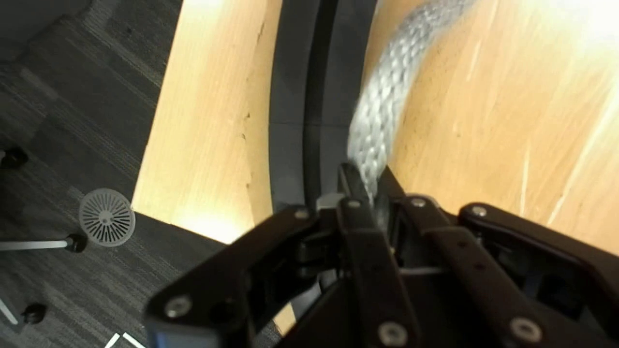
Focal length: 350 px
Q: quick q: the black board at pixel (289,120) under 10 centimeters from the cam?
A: No
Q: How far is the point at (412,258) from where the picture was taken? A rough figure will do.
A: 13 centimeters
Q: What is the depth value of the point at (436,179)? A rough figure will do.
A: 33 centimeters
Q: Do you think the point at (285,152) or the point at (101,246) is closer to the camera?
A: The point at (285,152)
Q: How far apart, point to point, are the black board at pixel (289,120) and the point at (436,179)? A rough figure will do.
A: 16 centimeters
